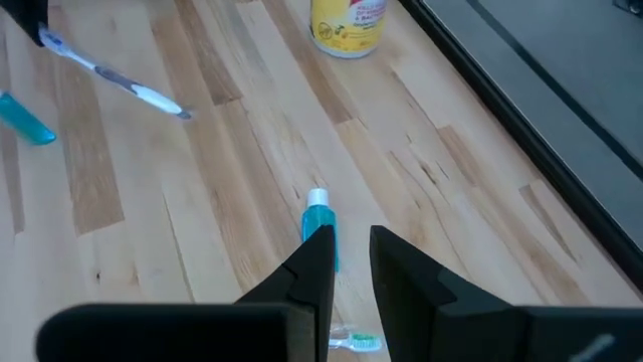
### The distance from the gripper fingertips to the small blue tube near (18, 119) is what (centimeters)?
40.5 cm

### which way to nudge the arm for the white cap near (317, 195), left or right
left

### Give me the range from the camera to the white cap near (317, 195). Report lengths in centimeters.
35.6 cm

